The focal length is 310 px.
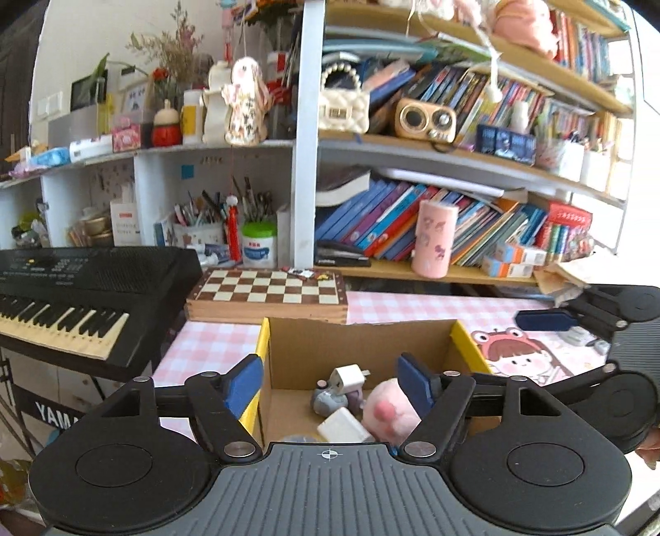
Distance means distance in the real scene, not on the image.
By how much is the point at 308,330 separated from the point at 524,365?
1.280 ft

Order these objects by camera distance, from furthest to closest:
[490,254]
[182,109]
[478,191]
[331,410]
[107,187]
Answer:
[107,187]
[490,254]
[478,191]
[182,109]
[331,410]

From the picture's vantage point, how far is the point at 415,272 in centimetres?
68.3

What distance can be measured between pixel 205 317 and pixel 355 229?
0.384m

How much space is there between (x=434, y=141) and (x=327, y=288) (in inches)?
14.52

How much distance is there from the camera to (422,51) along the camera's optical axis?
0.465 metres

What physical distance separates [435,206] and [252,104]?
0.424 meters

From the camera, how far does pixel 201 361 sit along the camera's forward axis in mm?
426

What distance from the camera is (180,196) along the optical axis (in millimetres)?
817

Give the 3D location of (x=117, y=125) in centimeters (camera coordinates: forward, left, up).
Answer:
(54.7, 52.7, 39.3)

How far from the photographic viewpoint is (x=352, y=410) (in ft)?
1.137

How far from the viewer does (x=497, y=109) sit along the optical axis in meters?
0.569

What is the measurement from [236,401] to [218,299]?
0.435 meters

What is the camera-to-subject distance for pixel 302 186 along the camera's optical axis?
1.874 feet

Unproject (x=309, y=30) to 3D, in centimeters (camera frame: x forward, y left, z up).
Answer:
(42.9, 4.0, 47.3)

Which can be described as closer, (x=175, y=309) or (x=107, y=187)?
(x=175, y=309)

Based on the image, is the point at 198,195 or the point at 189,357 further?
the point at 198,195

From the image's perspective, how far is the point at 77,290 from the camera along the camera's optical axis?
0.490 meters

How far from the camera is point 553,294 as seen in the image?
636 mm

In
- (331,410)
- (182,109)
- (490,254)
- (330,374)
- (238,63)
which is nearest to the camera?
(331,410)

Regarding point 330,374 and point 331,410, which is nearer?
point 331,410

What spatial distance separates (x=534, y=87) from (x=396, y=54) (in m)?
0.372

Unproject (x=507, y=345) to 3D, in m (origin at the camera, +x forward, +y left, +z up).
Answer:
(0.508, -0.333, -0.116)
